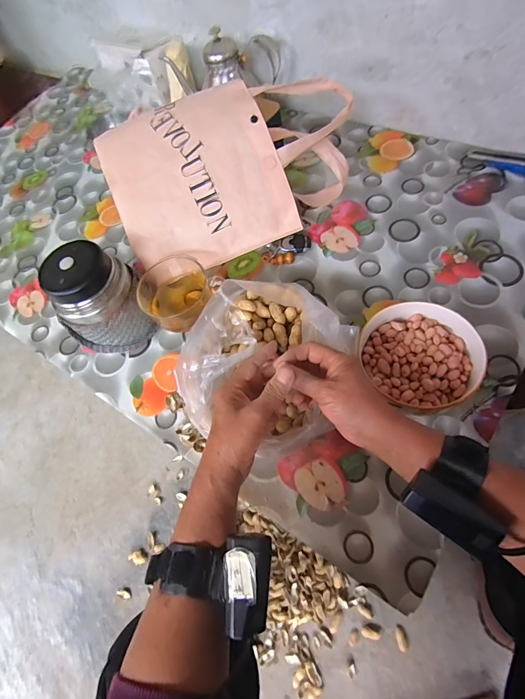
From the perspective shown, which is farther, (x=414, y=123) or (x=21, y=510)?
(x=21, y=510)

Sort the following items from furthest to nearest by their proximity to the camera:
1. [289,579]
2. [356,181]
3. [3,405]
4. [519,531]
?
[3,405] > [289,579] > [356,181] > [519,531]

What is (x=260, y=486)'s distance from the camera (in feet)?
1.458

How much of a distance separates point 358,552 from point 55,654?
29.26 inches

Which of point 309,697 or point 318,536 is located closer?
point 318,536

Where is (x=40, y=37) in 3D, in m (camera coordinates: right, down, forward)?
(-0.595, -0.835, 0.962)

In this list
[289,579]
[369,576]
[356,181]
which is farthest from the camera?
[289,579]

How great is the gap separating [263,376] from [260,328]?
9.8 centimetres

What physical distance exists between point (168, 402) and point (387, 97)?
0.637 meters

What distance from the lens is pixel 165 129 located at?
0.546 meters

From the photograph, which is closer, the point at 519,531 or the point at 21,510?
the point at 519,531

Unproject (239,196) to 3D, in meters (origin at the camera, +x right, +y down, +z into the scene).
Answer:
(-0.035, -0.228, 0.537)

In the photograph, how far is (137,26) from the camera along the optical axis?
0.782m

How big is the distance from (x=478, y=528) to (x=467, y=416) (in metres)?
0.193

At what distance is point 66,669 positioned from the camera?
2.356 ft

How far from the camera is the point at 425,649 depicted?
0.645 m

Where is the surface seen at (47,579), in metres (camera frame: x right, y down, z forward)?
(-0.477, 0.511, 0.799)

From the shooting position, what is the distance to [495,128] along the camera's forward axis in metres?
0.580

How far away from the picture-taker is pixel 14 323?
2.061 ft

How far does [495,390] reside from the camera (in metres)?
0.444

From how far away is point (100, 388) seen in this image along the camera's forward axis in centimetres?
54.1

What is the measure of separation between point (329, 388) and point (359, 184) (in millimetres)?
440

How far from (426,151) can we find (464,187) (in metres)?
0.101
